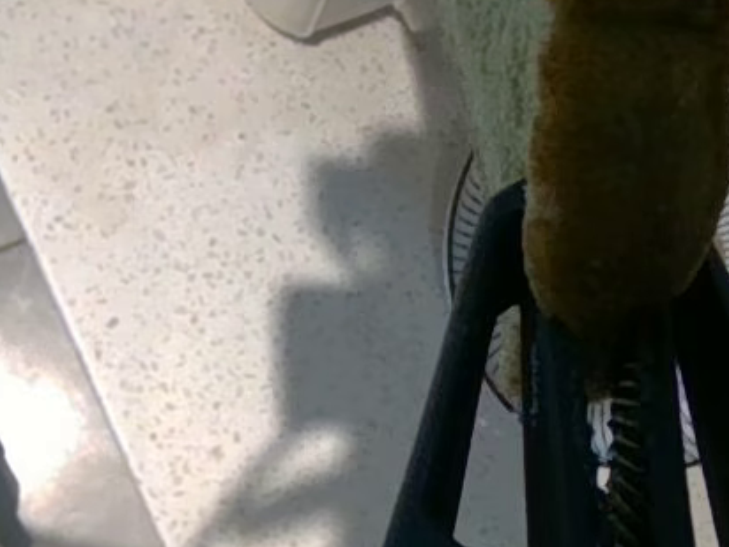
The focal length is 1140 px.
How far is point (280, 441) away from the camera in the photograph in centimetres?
47.2

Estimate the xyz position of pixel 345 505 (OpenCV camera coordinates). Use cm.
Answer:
(-0.7, 9.6, 47.7)

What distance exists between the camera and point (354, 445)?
0.48 m

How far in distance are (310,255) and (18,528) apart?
830 millimetres

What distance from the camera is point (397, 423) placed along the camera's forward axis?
1.584ft

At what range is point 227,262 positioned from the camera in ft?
1.56

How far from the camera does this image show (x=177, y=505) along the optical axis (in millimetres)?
460

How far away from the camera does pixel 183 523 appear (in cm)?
46.0

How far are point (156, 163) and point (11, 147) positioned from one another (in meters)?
0.06

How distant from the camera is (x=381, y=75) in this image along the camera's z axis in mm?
495

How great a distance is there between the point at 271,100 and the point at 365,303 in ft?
0.31

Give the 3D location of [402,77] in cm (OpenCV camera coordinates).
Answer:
(1.8, -8.6, 49.8)

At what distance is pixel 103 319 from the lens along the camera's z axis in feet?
1.51

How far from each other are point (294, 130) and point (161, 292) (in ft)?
0.29

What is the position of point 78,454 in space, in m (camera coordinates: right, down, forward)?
(-0.287, 0.183, 1.193)

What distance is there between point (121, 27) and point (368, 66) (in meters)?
0.10

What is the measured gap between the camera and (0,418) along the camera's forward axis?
3.959 ft
